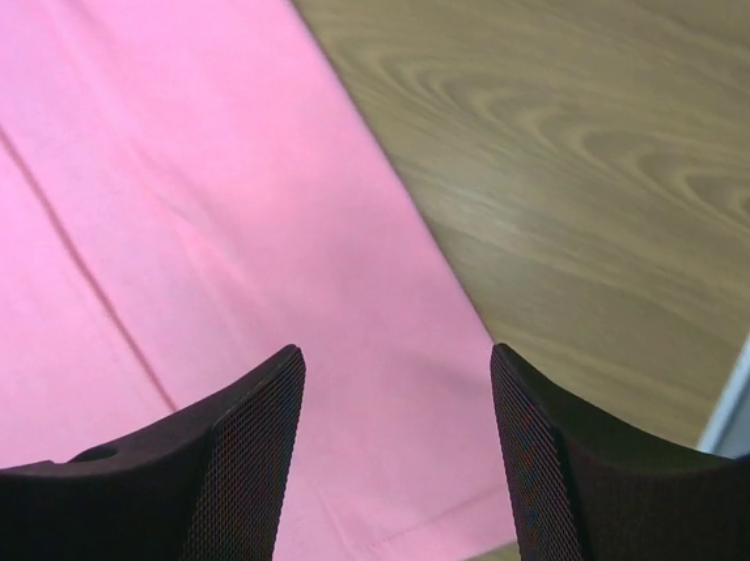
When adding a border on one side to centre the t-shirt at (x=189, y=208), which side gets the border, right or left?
Left.

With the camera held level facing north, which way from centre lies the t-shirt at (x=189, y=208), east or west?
West.

